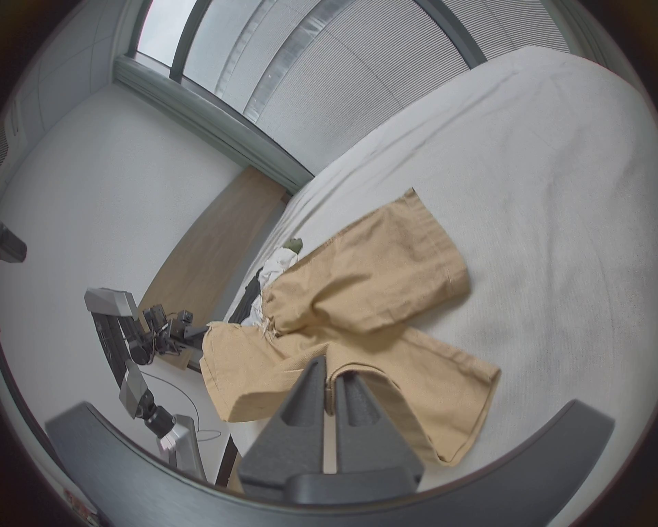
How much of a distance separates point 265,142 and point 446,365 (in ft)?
4.975

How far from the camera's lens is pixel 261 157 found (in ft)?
3.913

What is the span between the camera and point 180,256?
2.846 feet

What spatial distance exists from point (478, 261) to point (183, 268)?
1237mm

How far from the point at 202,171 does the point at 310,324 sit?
1451mm

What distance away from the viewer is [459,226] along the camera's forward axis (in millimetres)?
195

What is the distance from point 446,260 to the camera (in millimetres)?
178

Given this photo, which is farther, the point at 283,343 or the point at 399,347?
the point at 283,343

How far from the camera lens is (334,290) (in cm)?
26.4

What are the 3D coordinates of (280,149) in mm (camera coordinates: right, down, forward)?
(-369, -882, 1187)

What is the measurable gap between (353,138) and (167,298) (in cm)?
151.9

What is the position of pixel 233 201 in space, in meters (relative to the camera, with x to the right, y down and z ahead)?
(-0.686, -0.454, 1.147)

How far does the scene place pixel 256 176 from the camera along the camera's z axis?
130.2cm

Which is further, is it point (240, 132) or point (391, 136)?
point (240, 132)

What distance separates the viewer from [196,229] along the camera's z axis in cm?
96.0

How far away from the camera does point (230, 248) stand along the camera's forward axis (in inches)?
42.05

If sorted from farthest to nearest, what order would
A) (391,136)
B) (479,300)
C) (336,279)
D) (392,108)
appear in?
(392,108) → (391,136) → (336,279) → (479,300)

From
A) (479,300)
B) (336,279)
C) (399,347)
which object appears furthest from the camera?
(336,279)

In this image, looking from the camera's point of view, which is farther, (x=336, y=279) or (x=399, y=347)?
(x=336, y=279)

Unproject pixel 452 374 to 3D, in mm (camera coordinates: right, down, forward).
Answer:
(111, 97, 123)

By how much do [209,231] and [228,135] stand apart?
75.3 cm

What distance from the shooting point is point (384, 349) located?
192mm

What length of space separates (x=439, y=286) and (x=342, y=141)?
1.275 metres
